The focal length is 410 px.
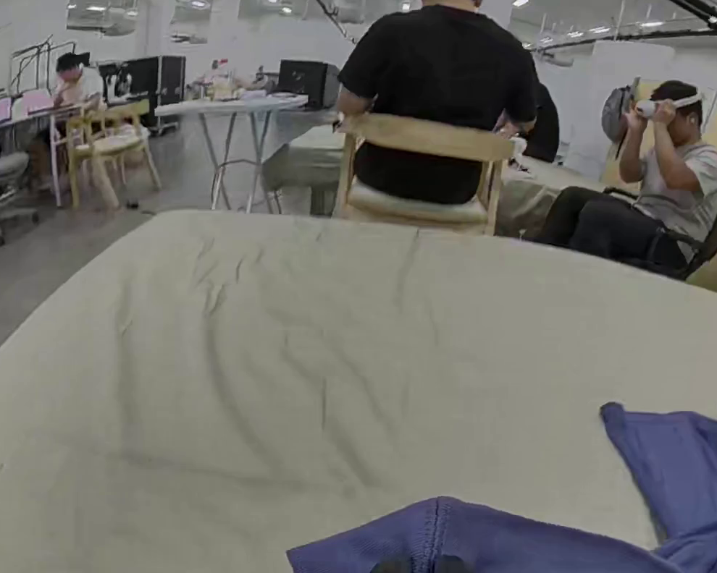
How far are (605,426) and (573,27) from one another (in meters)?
8.735

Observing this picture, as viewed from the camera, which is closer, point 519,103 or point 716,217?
point 519,103

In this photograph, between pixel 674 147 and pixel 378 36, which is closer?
pixel 378 36

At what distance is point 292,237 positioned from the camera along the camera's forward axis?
2.661 ft

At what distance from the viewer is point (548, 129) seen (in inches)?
110.72

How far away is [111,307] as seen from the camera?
0.544 meters

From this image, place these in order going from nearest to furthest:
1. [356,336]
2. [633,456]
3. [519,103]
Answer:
[633,456]
[356,336]
[519,103]

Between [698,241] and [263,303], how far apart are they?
1.657 meters

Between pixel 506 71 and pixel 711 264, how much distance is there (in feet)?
5.368

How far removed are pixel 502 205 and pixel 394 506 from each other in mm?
1738

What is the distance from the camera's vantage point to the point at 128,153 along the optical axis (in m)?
2.698

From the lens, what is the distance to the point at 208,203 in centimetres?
264.0

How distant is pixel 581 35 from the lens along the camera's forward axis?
252.80 inches

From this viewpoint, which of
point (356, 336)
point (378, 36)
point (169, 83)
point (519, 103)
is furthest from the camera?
point (169, 83)

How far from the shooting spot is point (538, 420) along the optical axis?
0.407m

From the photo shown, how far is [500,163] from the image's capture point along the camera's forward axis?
1359 millimetres

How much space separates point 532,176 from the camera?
1915 mm

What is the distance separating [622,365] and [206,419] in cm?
56.1

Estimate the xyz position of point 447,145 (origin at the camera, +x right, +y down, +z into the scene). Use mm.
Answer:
(235, -403, 1112)

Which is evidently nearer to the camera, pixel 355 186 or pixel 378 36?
pixel 378 36

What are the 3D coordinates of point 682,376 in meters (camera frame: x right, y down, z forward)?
(0.516, 0.122, 0.508)

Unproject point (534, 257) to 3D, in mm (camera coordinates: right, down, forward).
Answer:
(385, -76, 861)

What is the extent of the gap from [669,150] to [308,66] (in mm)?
8889
